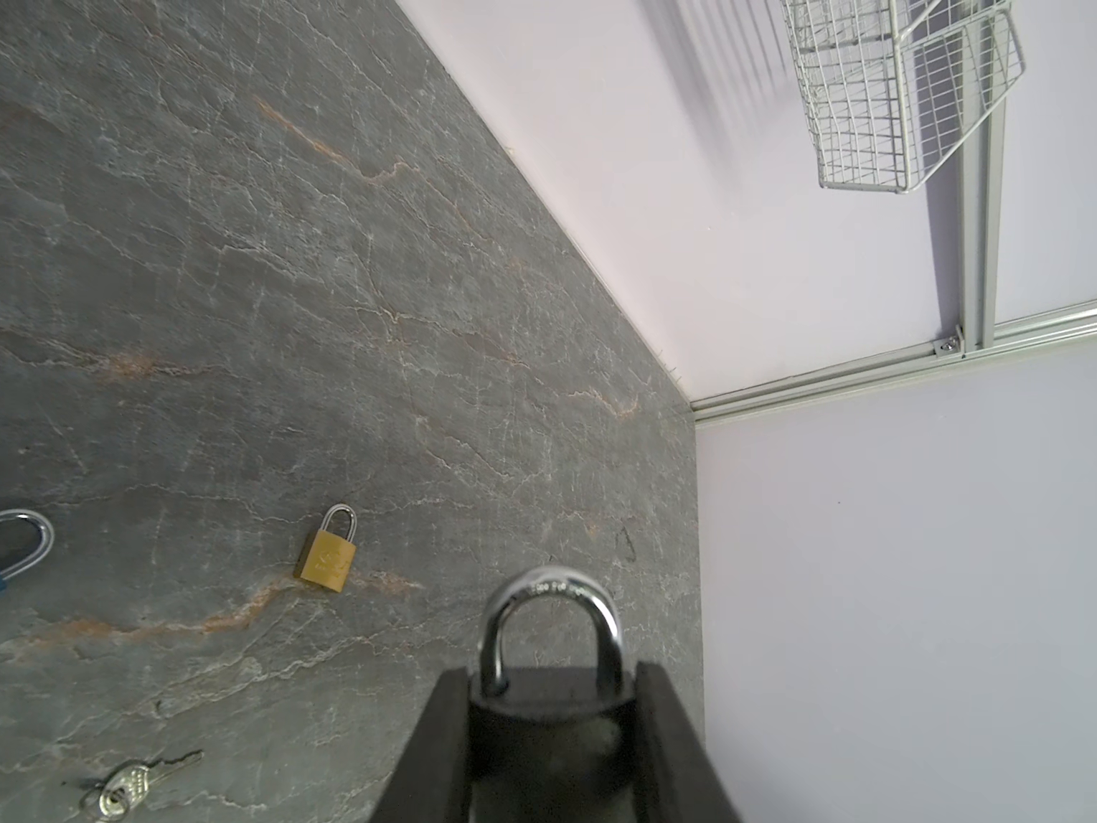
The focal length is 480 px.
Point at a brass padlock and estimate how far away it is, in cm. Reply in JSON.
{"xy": [325, 560], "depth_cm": 25.2}
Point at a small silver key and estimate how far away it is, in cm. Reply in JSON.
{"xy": [119, 796], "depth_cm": 18.0}
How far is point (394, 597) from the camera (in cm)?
29.1
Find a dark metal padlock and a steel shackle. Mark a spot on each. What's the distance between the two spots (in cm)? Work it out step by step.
Dark metal padlock: at (549, 715), depth ~ 7.8 cm
Steel shackle: at (559, 581), depth ~ 8.9 cm
Offset across the image ~ 1.7 cm
Depth offset = 8.9 - 7.8 = 1.1 cm
Distance = sqrt(offset across the image**2 + depth offset**2) = sqrt(1.7**2 + 1.1**2) = 2.0 cm
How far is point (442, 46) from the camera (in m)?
0.441
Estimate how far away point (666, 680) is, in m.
0.087
